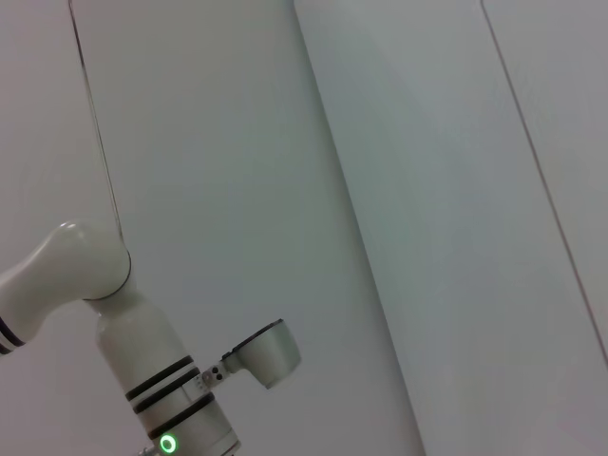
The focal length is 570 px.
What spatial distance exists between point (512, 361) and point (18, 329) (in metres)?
0.510

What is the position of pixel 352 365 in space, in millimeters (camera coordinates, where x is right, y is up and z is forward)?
(64, -204, 870)

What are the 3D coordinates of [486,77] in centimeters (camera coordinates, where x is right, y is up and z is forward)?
(19.4, 16.8, 63.7)

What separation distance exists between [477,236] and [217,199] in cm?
38.3

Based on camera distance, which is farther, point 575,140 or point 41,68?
point 41,68

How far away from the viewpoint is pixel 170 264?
80.6 cm

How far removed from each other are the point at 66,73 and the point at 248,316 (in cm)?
43.0

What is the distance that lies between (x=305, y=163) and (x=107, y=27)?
0.358 meters

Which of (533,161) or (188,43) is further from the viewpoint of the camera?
(188,43)

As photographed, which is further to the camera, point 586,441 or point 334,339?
point 334,339

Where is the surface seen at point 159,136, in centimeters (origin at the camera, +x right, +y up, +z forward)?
(-22.2, 13.8, 84.8)

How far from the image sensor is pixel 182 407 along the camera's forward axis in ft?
1.517

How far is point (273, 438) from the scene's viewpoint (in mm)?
793

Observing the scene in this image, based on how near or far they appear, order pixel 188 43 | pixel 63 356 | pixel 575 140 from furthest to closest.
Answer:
pixel 188 43 → pixel 63 356 → pixel 575 140

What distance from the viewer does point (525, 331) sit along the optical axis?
639 millimetres

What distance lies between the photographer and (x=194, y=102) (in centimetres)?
88.4

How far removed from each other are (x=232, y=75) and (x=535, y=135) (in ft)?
1.668

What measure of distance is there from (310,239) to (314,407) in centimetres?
24.9

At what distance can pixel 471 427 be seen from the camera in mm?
743

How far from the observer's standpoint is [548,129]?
1.882ft

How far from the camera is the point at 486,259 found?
67.4 centimetres

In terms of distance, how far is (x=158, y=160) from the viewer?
837mm

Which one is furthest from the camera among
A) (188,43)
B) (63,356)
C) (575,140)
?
(188,43)
